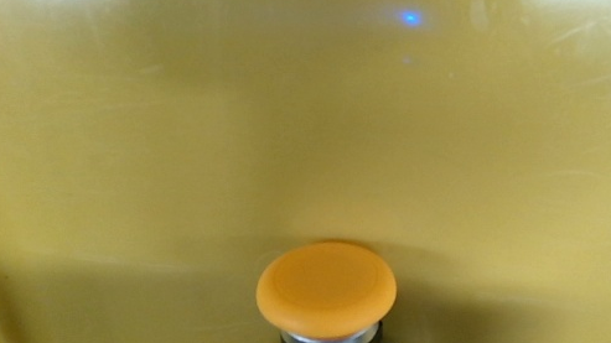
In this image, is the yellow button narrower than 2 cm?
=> Nope.
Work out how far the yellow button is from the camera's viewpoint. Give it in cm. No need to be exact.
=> ~13 cm.
